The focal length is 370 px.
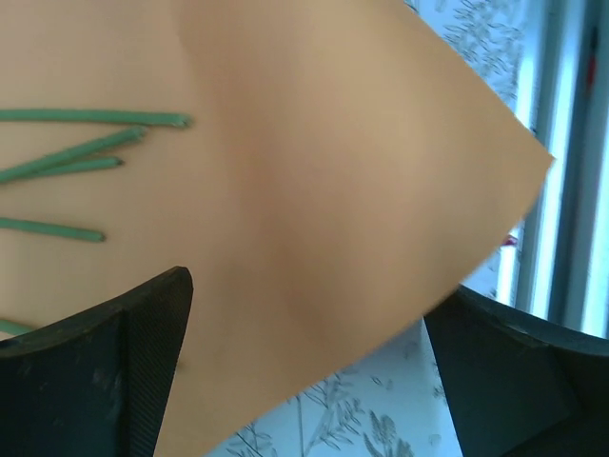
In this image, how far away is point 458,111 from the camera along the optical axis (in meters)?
0.138

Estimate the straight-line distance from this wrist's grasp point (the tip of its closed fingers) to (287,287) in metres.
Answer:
0.016

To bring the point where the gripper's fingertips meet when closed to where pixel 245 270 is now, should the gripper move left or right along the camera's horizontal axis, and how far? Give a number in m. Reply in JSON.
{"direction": "left", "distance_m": 0.026}

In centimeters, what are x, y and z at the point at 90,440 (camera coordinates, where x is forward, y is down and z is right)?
(8.2, 4.7, -4.7)

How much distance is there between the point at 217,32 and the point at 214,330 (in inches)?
5.18

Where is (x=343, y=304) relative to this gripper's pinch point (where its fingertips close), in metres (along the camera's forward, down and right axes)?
(0.007, 0.013, 0.016)

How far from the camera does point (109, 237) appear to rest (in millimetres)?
170

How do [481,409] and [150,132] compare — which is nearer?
[481,409]

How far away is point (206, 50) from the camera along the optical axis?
0.534 ft

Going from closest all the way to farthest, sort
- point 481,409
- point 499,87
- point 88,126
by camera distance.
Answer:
point 481,409, point 499,87, point 88,126

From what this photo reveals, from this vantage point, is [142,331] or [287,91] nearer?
[142,331]

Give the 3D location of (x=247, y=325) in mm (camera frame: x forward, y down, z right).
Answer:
(165, 42, -23)

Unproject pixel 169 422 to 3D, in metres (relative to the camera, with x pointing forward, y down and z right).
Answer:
(0.171, 0.089, -0.061)

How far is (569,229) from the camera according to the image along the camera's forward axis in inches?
6.12

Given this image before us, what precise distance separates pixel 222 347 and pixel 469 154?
0.130 m

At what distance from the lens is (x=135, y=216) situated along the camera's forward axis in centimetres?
16.9

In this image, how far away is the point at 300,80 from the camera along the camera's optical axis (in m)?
0.157

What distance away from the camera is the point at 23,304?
0.176 metres

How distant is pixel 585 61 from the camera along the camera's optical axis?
0.499ft

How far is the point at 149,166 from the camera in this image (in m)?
0.167

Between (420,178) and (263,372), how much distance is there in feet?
0.349

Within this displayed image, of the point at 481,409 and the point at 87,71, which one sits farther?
the point at 87,71

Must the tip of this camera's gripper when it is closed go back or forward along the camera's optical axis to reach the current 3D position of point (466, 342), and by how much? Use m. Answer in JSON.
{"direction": "back", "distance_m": 0.045}

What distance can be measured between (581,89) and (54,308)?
25.3 cm

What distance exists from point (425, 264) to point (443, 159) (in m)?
0.040

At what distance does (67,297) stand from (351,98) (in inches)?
6.20

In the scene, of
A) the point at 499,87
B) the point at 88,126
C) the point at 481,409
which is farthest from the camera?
the point at 88,126
